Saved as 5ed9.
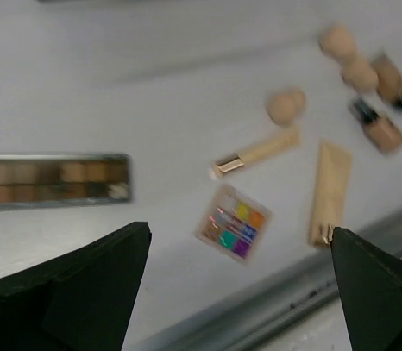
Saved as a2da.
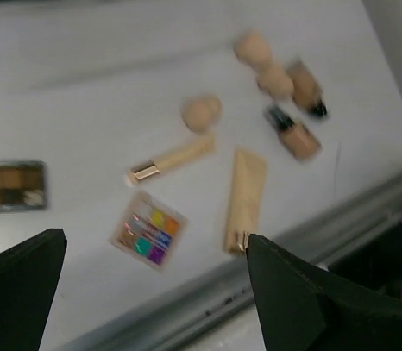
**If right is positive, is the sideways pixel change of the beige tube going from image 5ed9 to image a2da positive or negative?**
negative

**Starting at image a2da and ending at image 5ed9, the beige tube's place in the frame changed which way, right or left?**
right

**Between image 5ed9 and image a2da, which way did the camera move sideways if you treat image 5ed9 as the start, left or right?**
right

